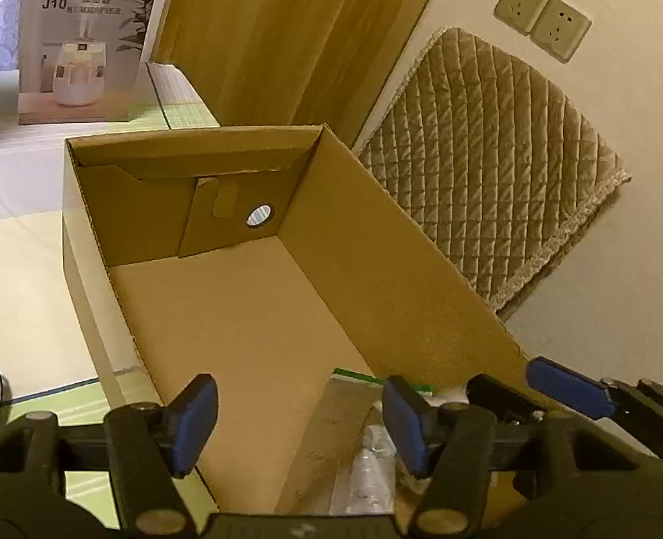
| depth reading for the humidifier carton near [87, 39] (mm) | 389 |
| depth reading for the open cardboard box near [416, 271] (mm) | 332 |
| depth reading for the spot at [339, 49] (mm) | 779 |
